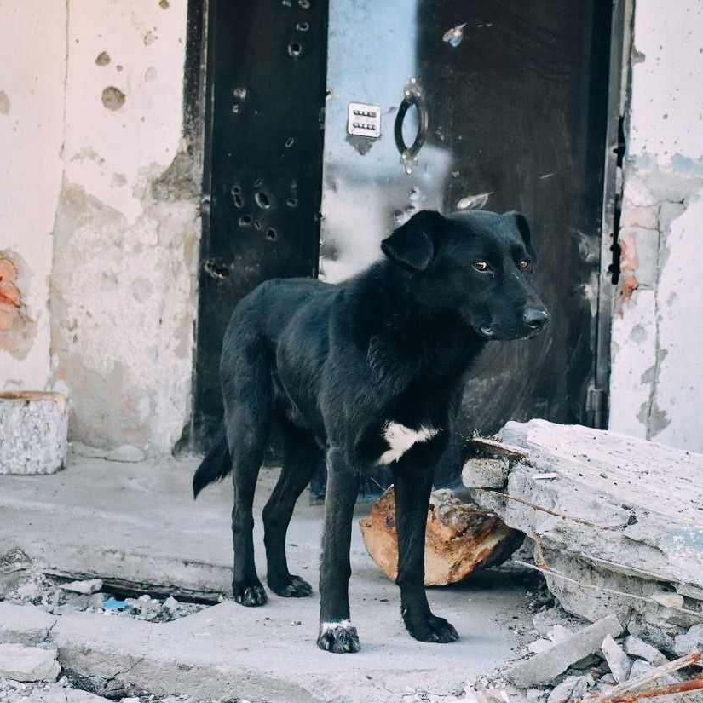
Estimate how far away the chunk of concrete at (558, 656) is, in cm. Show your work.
Endpoints: (513, 685), (621, 625)
Actual span ≈ 29.8 cm
Apparent span = √((621 − 513)² + (685 − 625)²) = 124 px
Focal length ≈ 1050 px
Depth = focal length × actual span ÷ apparent span = 1050 × 29.8 ÷ 124 = 252.3 cm
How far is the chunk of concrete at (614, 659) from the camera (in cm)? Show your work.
Endpoints: (606, 636), (627, 679)
Actual span ≈ 11.6 cm
Apparent span = √((627 − 606)² + (679 − 636)²) = 48 px
Depth = focal length × actual span ÷ apparent span = 1050 × 11.6 ÷ 48 = 253.8 cm
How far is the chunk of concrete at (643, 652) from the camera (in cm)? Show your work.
Endpoints: (623, 641), (669, 661)
Actual span ≈ 12.1 cm
Apparent span = √((669 − 623)² + (661 − 641)²) = 50 px
Depth = focal length × actual span ÷ apparent span = 1050 × 12.1 ÷ 50 = 254.1 cm
